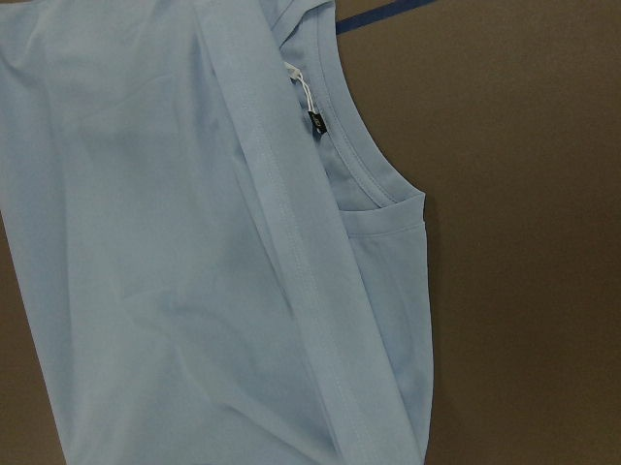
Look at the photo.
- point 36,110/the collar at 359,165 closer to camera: The collar at 359,165.
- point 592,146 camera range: 260 millimeters.
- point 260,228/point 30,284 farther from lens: Point 30,284.
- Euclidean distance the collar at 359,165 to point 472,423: 178 millimeters.
